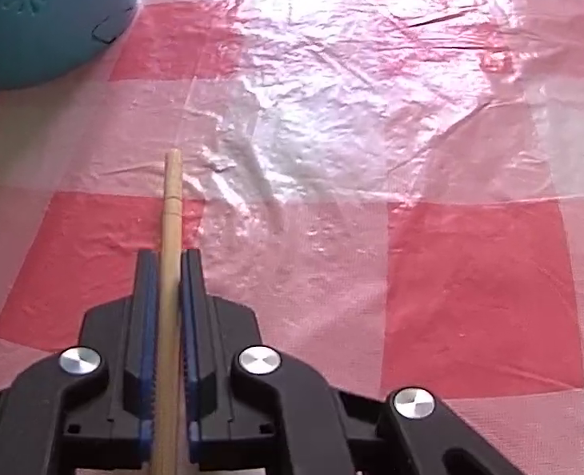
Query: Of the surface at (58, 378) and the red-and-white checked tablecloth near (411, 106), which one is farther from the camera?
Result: the red-and-white checked tablecloth near (411, 106)
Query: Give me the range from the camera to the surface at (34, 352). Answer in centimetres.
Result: approximately 13 centimetres
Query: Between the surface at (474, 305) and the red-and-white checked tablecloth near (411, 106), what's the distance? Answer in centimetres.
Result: approximately 7 centimetres
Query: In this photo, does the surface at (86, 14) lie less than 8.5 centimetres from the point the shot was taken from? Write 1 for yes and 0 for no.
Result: 0
